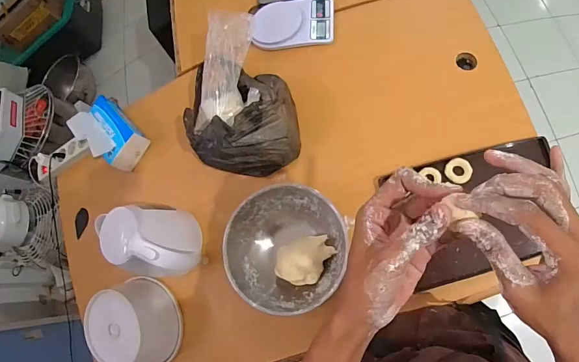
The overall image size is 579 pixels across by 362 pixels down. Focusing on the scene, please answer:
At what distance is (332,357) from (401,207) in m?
0.145

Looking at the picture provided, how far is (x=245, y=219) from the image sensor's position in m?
0.784

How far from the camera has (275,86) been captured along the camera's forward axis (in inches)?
31.16

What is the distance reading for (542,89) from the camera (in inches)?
55.63

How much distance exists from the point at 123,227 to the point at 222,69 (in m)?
0.389

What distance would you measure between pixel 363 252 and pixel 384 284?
3.3 centimetres

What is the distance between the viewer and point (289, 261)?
0.756 meters

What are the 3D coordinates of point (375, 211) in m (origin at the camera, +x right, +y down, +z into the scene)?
(0.068, 0.024, 0.312)

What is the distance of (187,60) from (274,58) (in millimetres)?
241

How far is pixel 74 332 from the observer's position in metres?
1.225

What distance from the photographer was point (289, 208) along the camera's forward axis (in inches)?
31.86

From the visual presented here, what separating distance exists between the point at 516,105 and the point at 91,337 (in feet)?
3.380

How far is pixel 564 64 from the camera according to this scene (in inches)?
55.85

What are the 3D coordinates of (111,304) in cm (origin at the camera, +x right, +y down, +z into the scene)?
(-38.2, 22.5, 74.7)

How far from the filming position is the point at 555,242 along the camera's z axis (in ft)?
0.714

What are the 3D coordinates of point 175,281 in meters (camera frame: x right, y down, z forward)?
(-0.267, 0.212, 0.870)

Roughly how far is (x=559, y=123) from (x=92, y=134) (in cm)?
162.5

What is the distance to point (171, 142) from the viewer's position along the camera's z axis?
948mm
